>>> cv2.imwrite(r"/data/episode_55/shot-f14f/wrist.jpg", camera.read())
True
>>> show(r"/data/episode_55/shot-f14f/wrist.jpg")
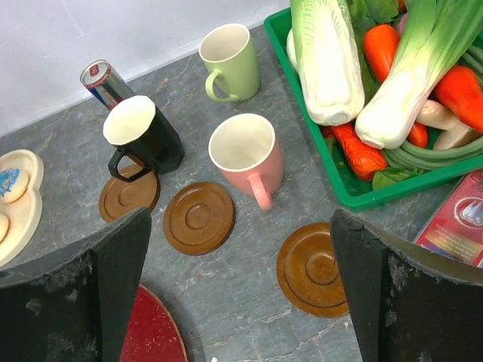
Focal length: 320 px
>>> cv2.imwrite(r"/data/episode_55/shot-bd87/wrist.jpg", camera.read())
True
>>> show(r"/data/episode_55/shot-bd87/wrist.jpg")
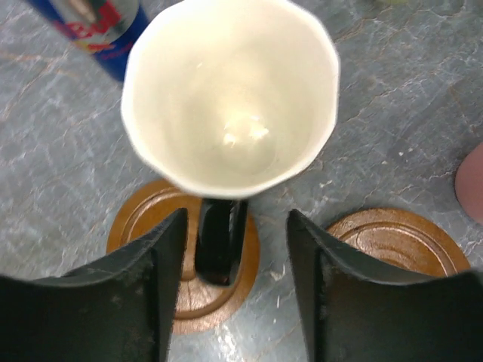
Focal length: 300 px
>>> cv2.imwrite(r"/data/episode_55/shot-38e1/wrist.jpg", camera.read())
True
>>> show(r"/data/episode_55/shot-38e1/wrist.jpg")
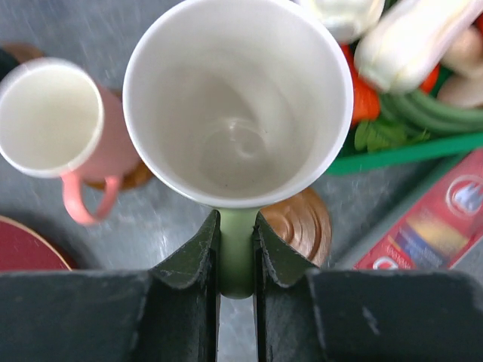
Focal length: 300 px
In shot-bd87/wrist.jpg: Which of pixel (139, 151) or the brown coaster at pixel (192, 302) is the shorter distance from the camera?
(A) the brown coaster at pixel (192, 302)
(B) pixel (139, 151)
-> (B)
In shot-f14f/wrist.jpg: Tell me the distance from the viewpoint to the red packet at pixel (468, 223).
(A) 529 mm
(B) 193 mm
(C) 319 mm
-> (C)
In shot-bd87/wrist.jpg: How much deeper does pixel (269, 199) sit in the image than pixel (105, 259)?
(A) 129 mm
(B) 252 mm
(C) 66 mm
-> (A)
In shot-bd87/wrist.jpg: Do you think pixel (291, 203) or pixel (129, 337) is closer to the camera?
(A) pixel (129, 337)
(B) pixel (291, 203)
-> (A)
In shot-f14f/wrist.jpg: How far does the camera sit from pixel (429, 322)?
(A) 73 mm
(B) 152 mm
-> (A)
